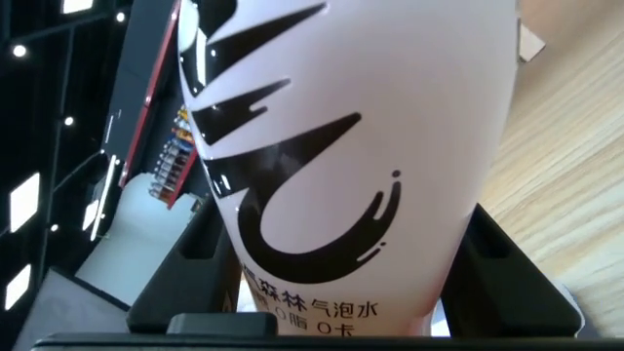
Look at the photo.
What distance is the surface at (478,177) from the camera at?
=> Maybe 65 mm.
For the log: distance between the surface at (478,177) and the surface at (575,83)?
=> 252 mm or so.
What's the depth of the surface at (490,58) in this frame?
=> It's roughly 53 mm from the lens.
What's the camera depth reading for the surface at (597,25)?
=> Maybe 246 mm.
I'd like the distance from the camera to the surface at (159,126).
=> That's 2043 mm.
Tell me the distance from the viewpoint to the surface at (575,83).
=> Roughly 240 mm.
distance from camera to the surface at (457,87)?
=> The camera is 53 mm from the surface at (457,87).
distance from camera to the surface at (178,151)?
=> It's roughly 2080 mm from the lens.
